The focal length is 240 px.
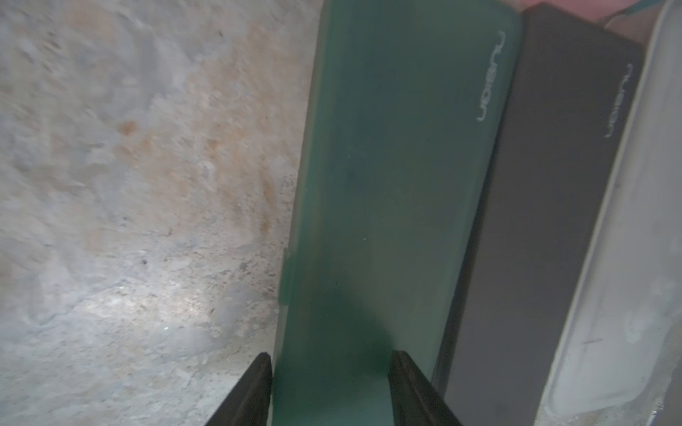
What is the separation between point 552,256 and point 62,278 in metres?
0.216

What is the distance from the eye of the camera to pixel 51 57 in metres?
0.074

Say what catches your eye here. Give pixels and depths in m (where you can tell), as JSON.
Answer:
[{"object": "frosted white case", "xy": [627, 257]}, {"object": "dark grey case", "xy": [535, 221], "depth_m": 0.118}, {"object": "dark green pencil case", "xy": [387, 165], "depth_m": 0.096}]

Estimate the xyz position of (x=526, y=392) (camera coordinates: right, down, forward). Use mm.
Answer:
(113, 91, 138)

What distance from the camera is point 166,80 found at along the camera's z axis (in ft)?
0.272

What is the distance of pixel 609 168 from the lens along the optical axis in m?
0.120

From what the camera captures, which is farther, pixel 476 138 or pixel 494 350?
pixel 494 350

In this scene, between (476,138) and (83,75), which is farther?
(476,138)

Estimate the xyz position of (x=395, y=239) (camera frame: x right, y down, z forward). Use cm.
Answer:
(2.7, 0.7, 10.2)

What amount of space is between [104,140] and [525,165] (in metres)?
0.170

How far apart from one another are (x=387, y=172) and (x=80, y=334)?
0.132 metres

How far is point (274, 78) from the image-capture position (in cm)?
9.1

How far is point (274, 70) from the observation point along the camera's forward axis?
3.56 inches

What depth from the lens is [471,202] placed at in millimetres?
110

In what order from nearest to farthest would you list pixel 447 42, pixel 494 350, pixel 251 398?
pixel 251 398 → pixel 447 42 → pixel 494 350

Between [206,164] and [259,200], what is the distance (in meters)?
0.023

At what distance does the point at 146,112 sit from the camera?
3.27 inches

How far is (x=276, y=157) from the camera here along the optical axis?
0.097 m
